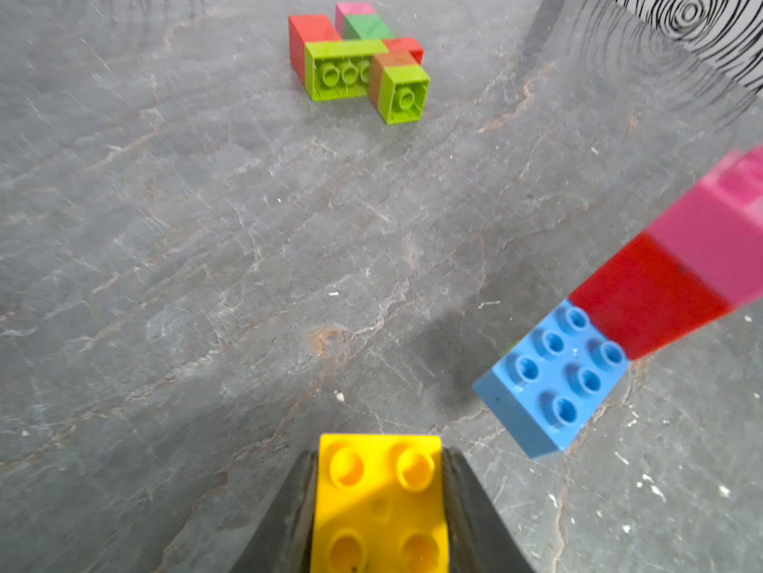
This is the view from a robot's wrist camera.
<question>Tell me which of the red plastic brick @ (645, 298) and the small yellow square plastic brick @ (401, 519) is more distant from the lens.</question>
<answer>the red plastic brick</answer>
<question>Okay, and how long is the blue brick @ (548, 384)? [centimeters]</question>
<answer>5.1 centimeters</answer>
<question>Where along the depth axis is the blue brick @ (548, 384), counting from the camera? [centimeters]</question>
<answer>12.1 centimeters</answer>
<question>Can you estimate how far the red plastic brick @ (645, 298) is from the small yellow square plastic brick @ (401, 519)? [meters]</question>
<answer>0.105 meters</answer>
